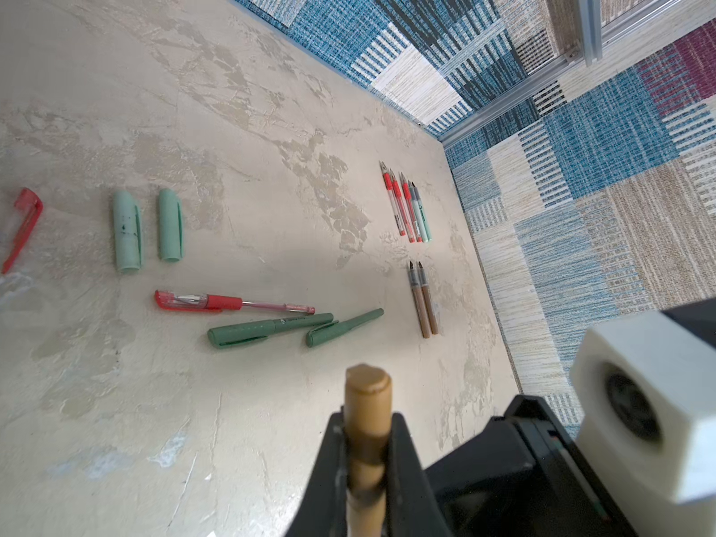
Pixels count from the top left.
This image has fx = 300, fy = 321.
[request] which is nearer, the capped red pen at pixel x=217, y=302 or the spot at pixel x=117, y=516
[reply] the spot at pixel x=117, y=516
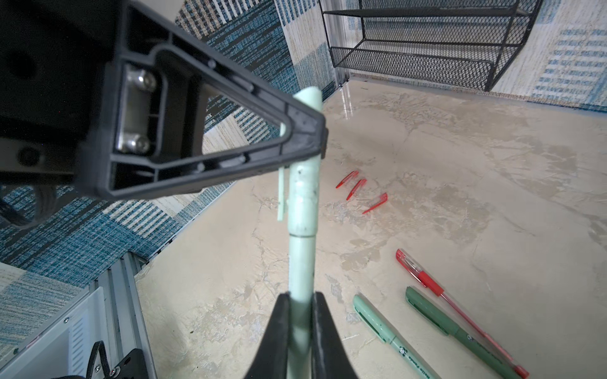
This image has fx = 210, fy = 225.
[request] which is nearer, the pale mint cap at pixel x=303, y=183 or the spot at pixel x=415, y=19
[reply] the pale mint cap at pixel x=303, y=183
